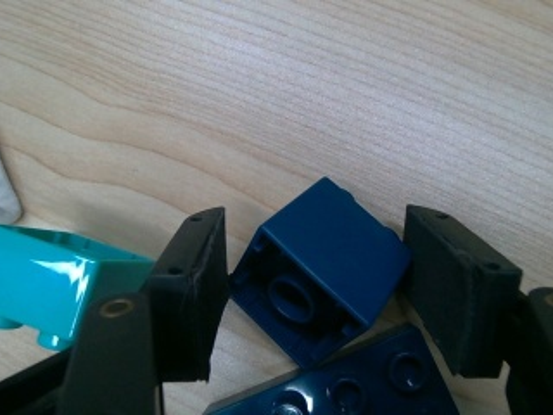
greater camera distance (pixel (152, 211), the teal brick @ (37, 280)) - Pixel (152, 211)
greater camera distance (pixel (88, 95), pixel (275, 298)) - Pixel (88, 95)
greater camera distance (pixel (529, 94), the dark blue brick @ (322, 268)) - Pixel (529, 94)
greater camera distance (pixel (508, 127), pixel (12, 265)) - Pixel (508, 127)
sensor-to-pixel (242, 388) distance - 107 mm
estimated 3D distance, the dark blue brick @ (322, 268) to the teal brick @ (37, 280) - 64 mm
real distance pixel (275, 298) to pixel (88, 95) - 95 mm
